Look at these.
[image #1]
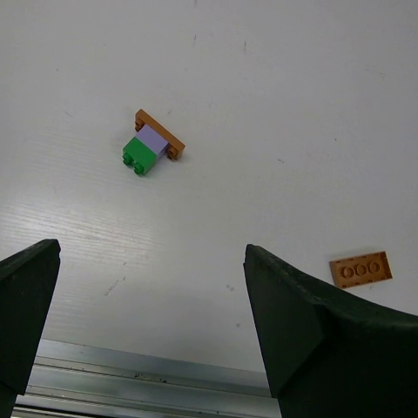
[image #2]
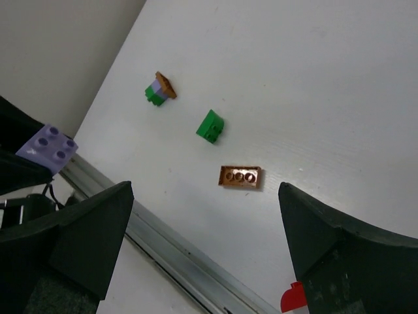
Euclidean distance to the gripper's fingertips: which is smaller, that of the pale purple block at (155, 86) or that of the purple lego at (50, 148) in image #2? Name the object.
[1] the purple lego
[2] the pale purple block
1
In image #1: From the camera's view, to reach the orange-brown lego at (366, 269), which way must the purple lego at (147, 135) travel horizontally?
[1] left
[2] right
2
